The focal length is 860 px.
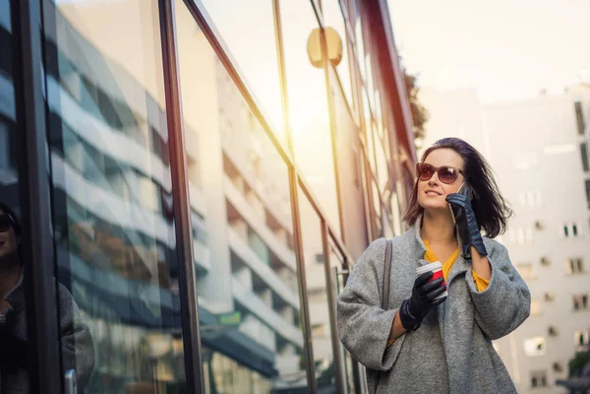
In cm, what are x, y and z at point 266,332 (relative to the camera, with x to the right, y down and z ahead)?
(-11, 53, 337)

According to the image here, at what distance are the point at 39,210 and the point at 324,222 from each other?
12.6 feet

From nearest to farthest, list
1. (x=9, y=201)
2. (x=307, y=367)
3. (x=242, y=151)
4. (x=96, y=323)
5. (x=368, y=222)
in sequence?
(x=9, y=201) < (x=96, y=323) < (x=242, y=151) < (x=307, y=367) < (x=368, y=222)

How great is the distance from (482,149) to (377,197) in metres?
59.6

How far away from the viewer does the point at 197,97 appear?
2592 millimetres

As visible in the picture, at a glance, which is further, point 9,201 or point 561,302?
point 561,302

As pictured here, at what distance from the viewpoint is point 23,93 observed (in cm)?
143

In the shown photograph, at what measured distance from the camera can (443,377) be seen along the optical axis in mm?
2670

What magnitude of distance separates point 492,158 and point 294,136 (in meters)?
64.9

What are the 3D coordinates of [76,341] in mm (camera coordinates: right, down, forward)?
(-396, 260, 1546)

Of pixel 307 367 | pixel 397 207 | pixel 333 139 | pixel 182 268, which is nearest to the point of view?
pixel 182 268

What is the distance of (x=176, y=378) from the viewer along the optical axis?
2080 millimetres

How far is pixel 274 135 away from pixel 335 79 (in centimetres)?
331

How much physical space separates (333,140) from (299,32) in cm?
107

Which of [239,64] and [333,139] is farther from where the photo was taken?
[333,139]

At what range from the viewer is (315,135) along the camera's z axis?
5504 mm

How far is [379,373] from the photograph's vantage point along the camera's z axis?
277 cm

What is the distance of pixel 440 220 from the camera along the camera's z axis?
9.69 ft

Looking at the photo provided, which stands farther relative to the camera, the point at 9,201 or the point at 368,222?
the point at 368,222

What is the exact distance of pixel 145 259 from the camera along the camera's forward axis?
194 cm

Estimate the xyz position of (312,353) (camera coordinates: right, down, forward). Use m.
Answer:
(0.09, 0.78, 4.30)

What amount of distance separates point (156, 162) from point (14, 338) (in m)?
0.78

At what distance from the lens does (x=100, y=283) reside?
5.53ft
